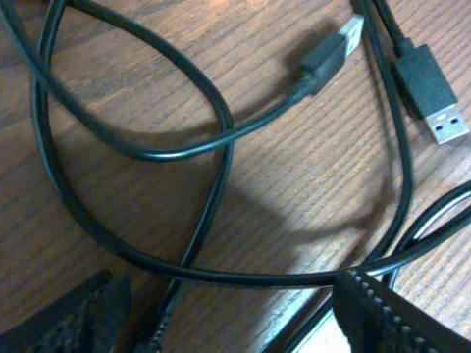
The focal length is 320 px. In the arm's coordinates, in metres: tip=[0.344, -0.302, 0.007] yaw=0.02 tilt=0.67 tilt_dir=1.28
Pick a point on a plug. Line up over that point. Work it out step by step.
Plug: pixel (430, 98)
Spot straight below the gripper: (224, 285)
Offset right in the picture ≈ 0.083 m
Offset up in the picture ≈ 0.071 m
Picture right, in the arm's axes = (cos(yaw), sin(yaw)) = (cos(0.02), sin(0.02)) = (1.000, 0.020)
Picture up, in the arm's axes = (-sin(yaw), cos(yaw)) = (-0.020, 1.000)
Move = offset right · picture right + offset up · picture up = 0.083 · (1.000, 0.020) + 0.071 · (-0.020, 1.000) = (0.082, 0.073) m
Target = tip + move = (0.344, -0.302) + (0.082, 0.073) = (0.426, -0.229) m
Length of the move = √(0.082² + 0.073²) = 0.110 m
Already lined up (within 0.02 m)? 0.110 ≥ 0.02, so no
